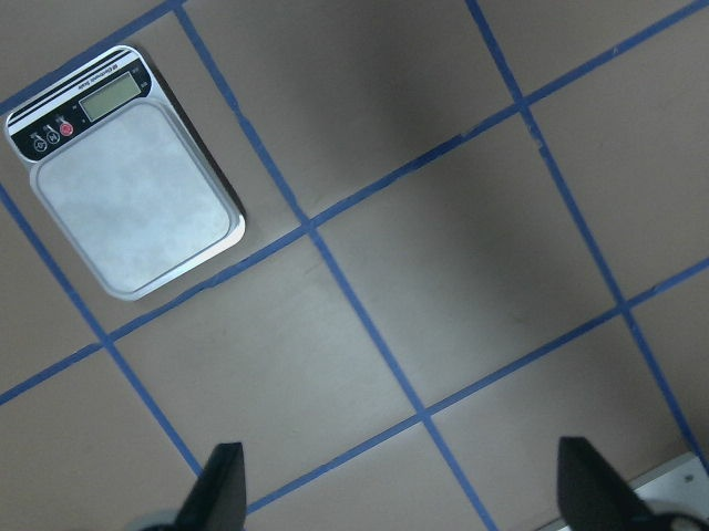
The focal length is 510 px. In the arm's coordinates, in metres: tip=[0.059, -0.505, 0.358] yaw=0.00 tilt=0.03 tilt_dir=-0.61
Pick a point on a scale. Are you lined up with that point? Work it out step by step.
Scale: at (124, 174)
Spot straight below the gripper: (362, 276)
Offset right in the picture ~ -0.213 m
Offset up in the picture ~ 0.105 m
Picture right, in the arm's axes = (cos(yaw), sin(yaw)) = (cos(0.00), sin(0.00)) = (1.000, 0.000)
Picture up, in the arm's axes = (-sin(yaw), cos(yaw)) = (0.000, 1.000)
Move = offset right * picture right + offset up * picture up = -0.213 * (1.000, 0.000) + 0.105 * (0.000, 1.000) = (-0.213, 0.105) m
New position = tip + move = (0.059, -0.505) + (-0.213, 0.105) = (-0.154, -0.400) m
Distance to move = sqrt((-0.213)**2 + 0.105**2) = 0.237 m
Lined up (within 0.02 m)? 0.237 >= 0.02, so no
